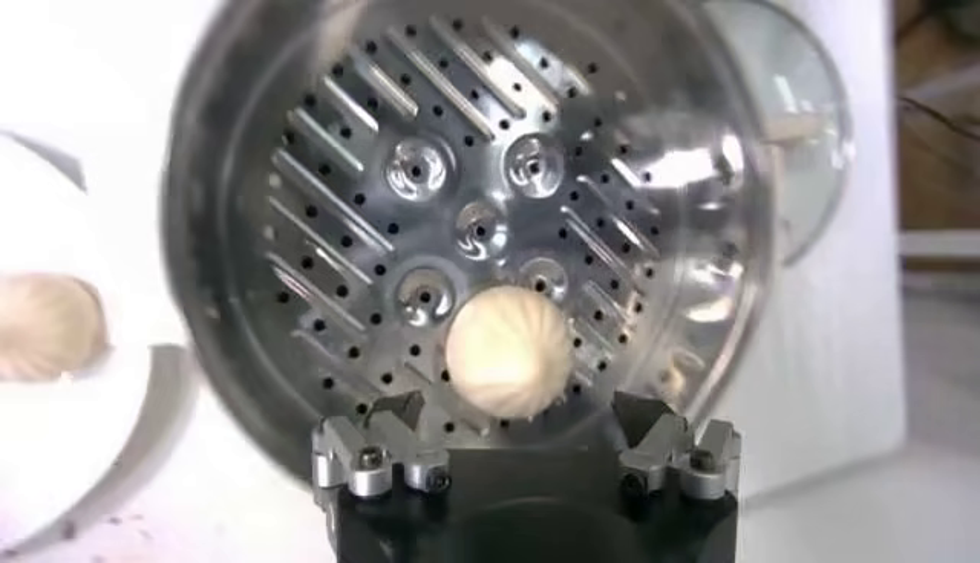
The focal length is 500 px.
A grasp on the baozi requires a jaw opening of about 72 millimeters.
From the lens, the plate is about 357 millimeters away.
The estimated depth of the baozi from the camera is 269 millimeters.
